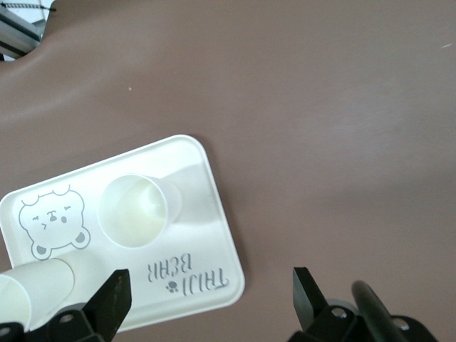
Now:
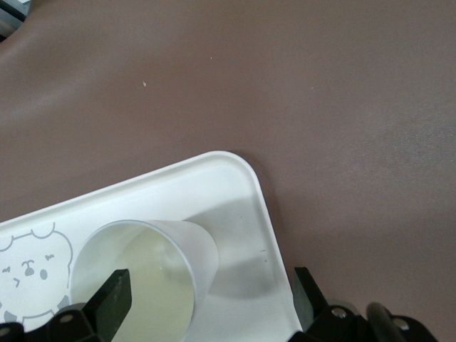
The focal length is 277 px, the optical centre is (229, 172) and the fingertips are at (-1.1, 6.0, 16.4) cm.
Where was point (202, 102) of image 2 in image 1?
[170, 102]
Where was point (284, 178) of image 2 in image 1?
[222, 151]
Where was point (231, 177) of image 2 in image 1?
[189, 151]
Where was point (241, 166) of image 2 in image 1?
[195, 144]
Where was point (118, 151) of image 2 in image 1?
[113, 135]
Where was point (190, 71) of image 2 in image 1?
[161, 81]
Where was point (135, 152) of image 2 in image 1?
[125, 136]
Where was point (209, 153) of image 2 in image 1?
[174, 136]
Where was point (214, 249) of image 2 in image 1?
[179, 196]
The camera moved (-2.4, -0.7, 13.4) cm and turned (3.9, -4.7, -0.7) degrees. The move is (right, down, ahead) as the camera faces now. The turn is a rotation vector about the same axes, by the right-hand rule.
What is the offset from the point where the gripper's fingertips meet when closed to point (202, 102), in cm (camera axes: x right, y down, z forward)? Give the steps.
Same point in image 1: (170, 102)
Lens distortion: small
Without the rotation = (170, 102) rotated by (-3.9, 4.7, 0.7) degrees = (195, 122)
Shift in y = 122 − 102 = 20 px
Pixels from centre = 122 − 172 = -50 px
Depth = (focal length × move down − pixels from centre × move ahead) / shift = (277 × (-0.7) − (-50) × 13.4) / 20 = (-193.9 − (-670)) / 20 = 476.1 / 20 = 23.8 cm
Right of the camera = (x − centre x) × depth / focal length = (202 − 229) × 23.8 / 277 = -2.3 cm
Down from the camera = (y − centre y) × depth / focal length = (102 − 172) × 23.8 / 277 = -6.0 cm
From the fingertips = (right, down, depth) − fingertips = (-2.3, -6.0, 23.8) − (-1.1, 6.0, 16.4) = (-1.2, -12.0, 7.4) cm
If I closed now, would that point be between the fingertips? no
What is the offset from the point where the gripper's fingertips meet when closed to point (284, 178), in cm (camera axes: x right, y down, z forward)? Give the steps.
Same point in image 1: (222, 151)
Lens distortion: small
Without the rotation = (222, 151) rotated by (-3.9, 4.7, 0.7) degrees = (245, 170)
Shift in x = 245 − 284 = -39 px
Pixels from centre = 245 − 229 = 16 px
Depth = (focal length × move right − pixels from centre × move ahead) / shift = (277 × (-2.4) − 16 × 13.4) / (-39) = (-664.8 − 214.4) / (-39) = -879.2 / (-39) = 22.5 cm
Right of the camera = (x − centre x) × depth / focal length = (284 − 229) × 22.5 / 277 = 4.5 cm
Down from the camera = (y − centre y) × depth / focal length = (178 − 172) × 22.5 / 277 = 0.5 cm
From the fingertips = (right, down, depth) − fingertips = (4.5, 0.5, 22.5) − (-1.1, 6.0, 16.4) = (5.6, -5.5, 6.1) cm
If I closed now, would that point be between the fingertips? no
